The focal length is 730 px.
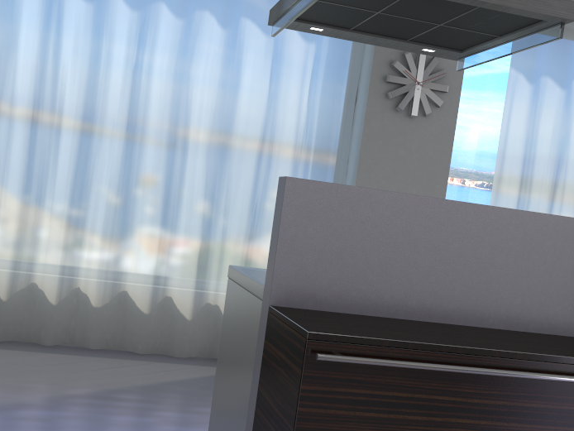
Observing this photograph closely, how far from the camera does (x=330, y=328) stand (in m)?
2.17

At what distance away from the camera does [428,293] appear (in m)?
2.66

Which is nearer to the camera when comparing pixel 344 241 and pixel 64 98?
pixel 344 241

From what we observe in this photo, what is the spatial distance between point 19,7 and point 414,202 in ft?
11.9

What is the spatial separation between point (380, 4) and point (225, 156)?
2644 mm

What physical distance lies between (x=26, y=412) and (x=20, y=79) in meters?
2.48

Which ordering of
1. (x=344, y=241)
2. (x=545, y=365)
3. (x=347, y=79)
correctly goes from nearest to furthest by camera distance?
(x=545, y=365) → (x=344, y=241) → (x=347, y=79)

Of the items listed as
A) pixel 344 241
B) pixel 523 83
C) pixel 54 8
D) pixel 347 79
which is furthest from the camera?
pixel 523 83

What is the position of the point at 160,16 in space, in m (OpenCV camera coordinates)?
(-0.91, -1.43, 5.30)

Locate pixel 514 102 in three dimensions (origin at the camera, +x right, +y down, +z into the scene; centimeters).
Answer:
(182, -90, 604)

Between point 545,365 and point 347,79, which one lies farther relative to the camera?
point 347,79

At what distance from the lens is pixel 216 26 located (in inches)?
211

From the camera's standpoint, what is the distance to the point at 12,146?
5.06 metres

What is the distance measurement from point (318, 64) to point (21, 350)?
9.79 feet

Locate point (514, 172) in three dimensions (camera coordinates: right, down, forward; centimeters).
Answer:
(182, -34, 602)

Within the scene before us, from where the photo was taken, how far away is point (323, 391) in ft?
6.82

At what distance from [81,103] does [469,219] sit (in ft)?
10.8

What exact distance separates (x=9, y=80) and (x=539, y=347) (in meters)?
4.05

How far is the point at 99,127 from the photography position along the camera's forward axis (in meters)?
5.22

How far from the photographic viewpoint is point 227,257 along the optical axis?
547cm

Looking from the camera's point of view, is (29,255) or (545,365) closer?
(545,365)

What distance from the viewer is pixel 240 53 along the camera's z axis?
5459 mm

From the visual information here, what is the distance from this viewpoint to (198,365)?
17.2 ft
